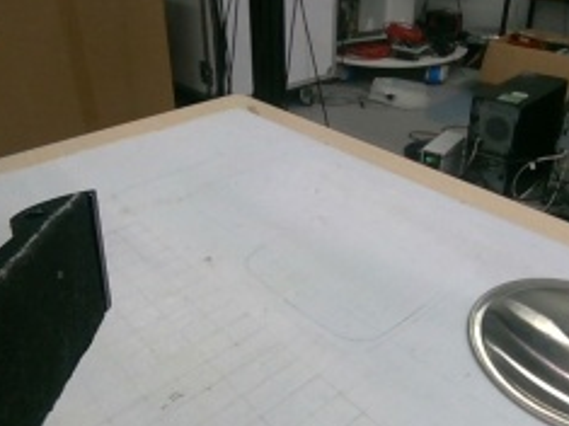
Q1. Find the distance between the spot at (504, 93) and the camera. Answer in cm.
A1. 171.2 centimetres.

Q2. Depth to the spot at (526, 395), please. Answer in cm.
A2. 32.7 centimetres.

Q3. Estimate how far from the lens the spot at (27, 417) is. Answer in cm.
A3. 6.8 centimetres.

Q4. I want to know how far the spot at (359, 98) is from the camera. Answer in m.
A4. 2.803 metres.

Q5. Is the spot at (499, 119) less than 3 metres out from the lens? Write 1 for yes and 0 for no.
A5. 1

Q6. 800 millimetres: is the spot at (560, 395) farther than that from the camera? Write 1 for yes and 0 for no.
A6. 0

